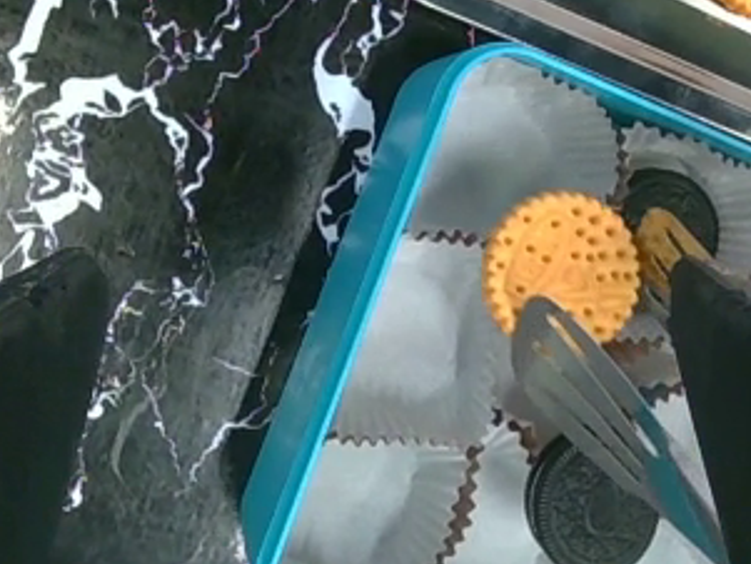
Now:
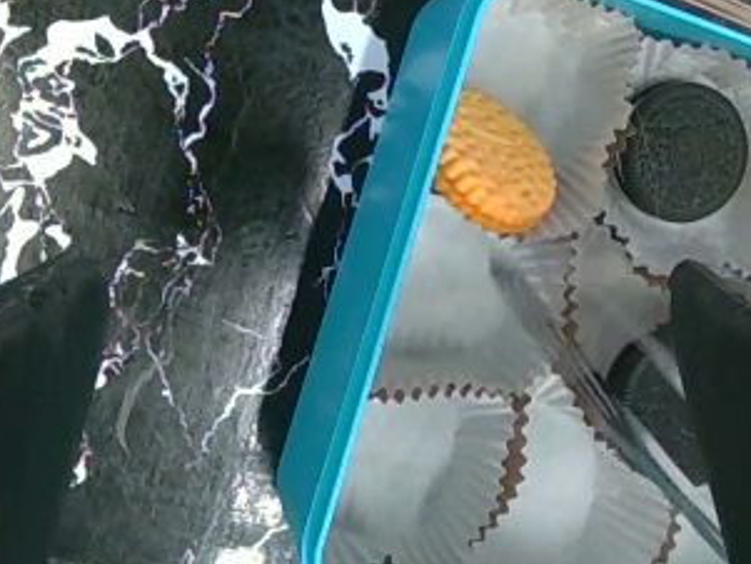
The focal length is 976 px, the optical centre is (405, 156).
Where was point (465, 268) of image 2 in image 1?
[429, 318]
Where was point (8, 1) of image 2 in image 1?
[26, 59]
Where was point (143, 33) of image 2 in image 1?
[148, 91]
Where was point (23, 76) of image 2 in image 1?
[37, 127]
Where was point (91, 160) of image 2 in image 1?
[96, 207]
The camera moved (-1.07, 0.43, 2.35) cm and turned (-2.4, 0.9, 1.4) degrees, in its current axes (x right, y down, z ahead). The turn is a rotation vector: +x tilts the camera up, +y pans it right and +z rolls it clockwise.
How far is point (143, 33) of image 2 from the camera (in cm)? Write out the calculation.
In image 1: (148, 91)
Lens distortion: small
With the camera's turn undone = (148, 91) rotated by (2.4, -0.9, -1.4) degrees = (129, 56)
Parallax in y = 56 − 33 = 23 px
Pixels from centre = 56 − 156 = -100 px
Depth = (focal length × move down − pixels from centre × move ahead) ÷ parallax = (976 × 0.43 − (-100) × 2.35) ÷ 23 = (419.68 − (-235)) ÷ 23 = 654.68 ÷ 23 = 28.5 cm
